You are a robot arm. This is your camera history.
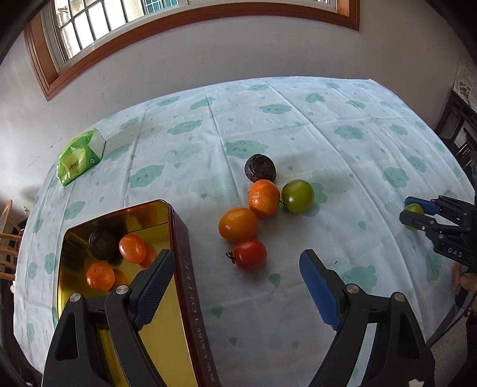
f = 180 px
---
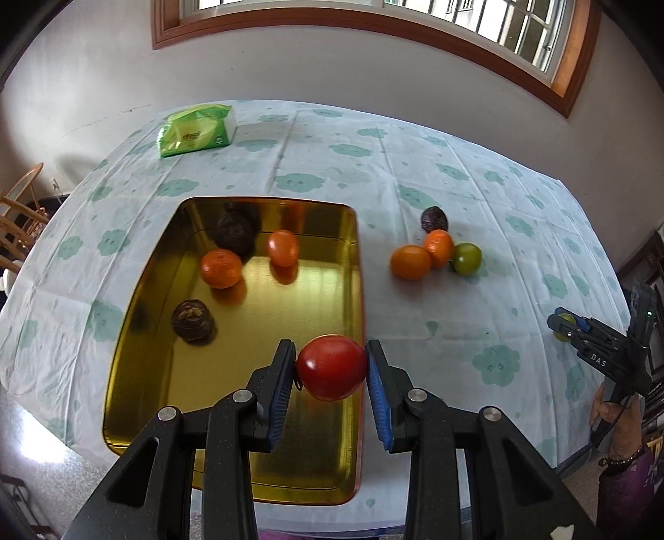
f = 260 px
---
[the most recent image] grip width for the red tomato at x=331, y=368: 3.1 cm
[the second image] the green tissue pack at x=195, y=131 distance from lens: 32.7 cm
